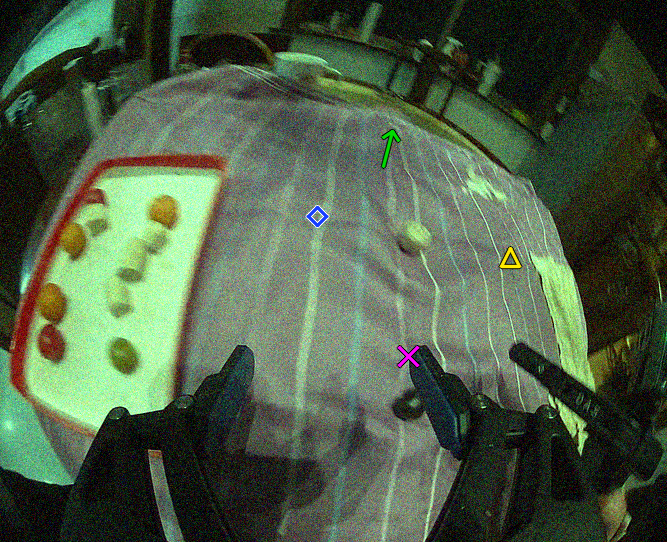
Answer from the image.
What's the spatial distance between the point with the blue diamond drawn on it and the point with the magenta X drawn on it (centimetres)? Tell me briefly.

About 17.1 cm.

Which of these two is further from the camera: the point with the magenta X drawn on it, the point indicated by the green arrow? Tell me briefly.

Farther: the point indicated by the green arrow

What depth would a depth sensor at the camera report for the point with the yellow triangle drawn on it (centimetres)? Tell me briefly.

It's about 33.7 cm away.

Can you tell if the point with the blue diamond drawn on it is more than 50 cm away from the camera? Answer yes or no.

No

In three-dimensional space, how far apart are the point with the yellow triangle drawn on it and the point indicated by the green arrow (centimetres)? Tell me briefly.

That's roughly 31.9 cm.

